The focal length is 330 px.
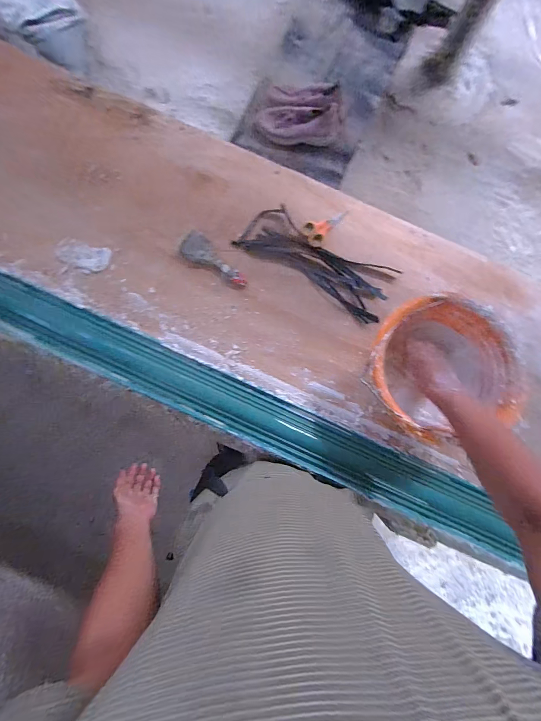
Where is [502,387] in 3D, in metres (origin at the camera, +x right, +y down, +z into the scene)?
(0.411, 0.048, 0.587)

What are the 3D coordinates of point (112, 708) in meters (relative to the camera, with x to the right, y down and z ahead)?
(-0.099, 0.217, 0.207)

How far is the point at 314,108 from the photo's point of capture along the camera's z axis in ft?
3.106

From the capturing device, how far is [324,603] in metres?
0.255

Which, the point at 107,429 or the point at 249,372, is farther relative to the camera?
the point at 107,429

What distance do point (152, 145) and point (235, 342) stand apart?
463 millimetres

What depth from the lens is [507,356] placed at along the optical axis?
57.0 centimetres

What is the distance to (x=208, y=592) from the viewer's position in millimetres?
283

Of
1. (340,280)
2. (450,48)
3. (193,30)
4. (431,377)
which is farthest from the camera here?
(193,30)

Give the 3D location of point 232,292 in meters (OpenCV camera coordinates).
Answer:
(-0.082, -0.148, 0.715)

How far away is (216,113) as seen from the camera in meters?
1.548

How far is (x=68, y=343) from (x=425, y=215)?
1.647m

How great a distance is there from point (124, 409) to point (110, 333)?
106.1cm

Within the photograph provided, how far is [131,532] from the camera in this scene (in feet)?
1.807

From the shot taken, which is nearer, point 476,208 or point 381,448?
point 381,448

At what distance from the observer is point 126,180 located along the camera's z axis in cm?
71.2

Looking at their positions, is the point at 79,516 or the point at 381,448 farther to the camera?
the point at 79,516

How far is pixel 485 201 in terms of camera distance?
60.31 inches

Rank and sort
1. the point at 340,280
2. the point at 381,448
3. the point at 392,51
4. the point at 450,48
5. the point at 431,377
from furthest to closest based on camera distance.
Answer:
1. the point at 450,48
2. the point at 392,51
3. the point at 340,280
4. the point at 381,448
5. the point at 431,377

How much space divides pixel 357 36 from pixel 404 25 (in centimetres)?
14.1

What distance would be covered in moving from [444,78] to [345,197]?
1.289 meters

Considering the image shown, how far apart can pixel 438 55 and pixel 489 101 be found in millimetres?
380

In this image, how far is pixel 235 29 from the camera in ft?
5.124
